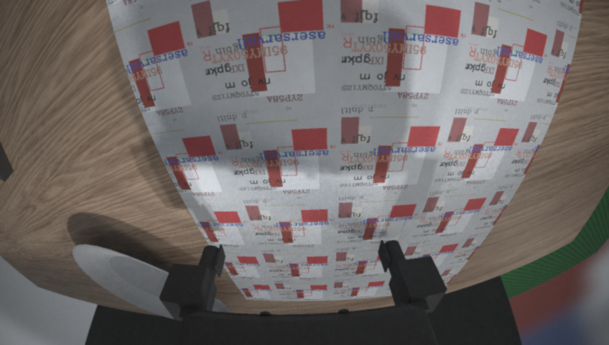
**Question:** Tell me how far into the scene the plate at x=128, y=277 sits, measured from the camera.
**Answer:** Approx. 22.2 cm

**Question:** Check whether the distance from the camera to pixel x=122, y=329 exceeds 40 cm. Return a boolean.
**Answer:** True

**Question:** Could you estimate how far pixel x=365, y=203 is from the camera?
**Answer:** Approx. 13.4 cm

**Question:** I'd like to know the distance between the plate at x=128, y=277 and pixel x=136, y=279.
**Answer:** Approx. 1.1 cm

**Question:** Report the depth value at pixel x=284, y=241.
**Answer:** Approx. 15.9 cm

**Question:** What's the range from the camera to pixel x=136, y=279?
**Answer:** Approx. 22.2 cm

